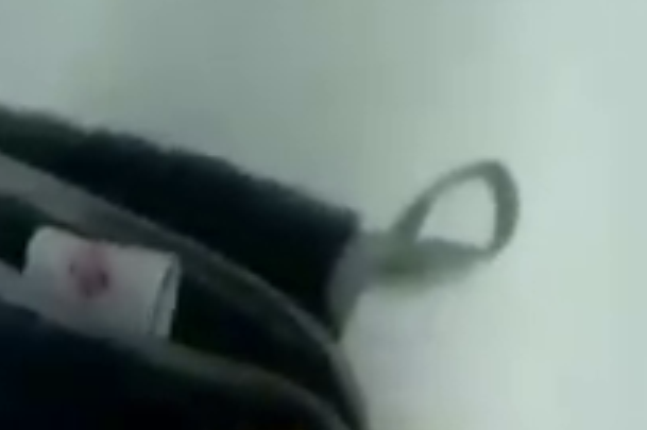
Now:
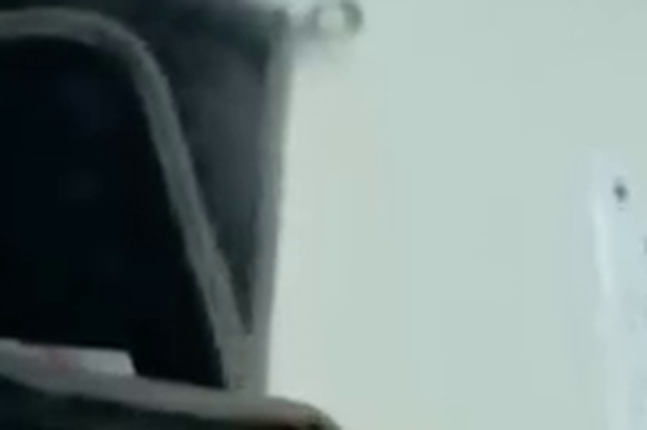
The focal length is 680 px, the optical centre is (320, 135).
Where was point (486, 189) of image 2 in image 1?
out of view
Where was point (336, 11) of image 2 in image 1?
[475, 189]
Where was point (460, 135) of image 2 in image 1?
out of view
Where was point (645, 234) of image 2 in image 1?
out of view
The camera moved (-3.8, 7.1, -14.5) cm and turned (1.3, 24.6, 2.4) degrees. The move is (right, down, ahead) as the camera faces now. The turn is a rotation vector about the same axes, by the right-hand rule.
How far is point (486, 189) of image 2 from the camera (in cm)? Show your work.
In image 1: out of view, so can't triangulate
Estimated depth ≈ 29.1 cm
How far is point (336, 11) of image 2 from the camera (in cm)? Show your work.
In image 1: (475, 189)
Lens distortion: small
Without the rotation = (475, 189) rotated by (-1.3, -24.6, -2.4) degrees = (181, 204)
Parallax in y = 204 − 11 = 193 px
Pixels from centre = 204 − 135 = 69 px
Depth = (focal length × move down − pixels from centre × move ahead) ÷ parallax = (680 × 7.1 − 69 × (-14.5)) ÷ 193 = (4828 − (-1000.5)) ÷ 193 = 5828.5 ÷ 193 = 30.2 cm
